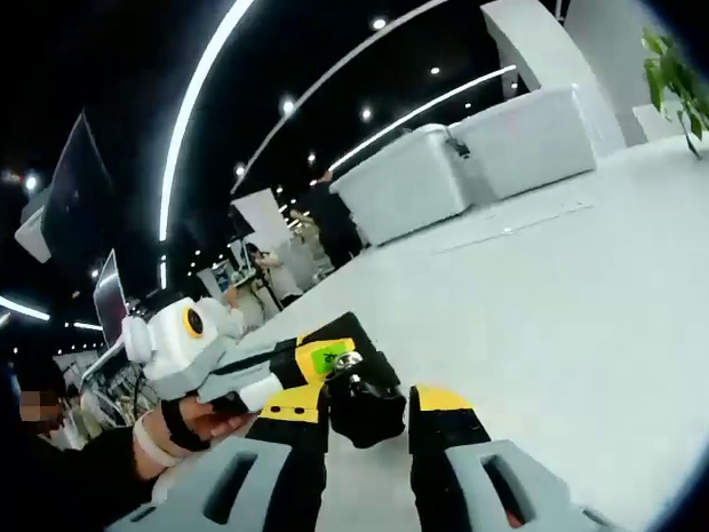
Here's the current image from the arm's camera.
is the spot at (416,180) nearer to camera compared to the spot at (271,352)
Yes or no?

no

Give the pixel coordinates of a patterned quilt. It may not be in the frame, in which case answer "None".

None

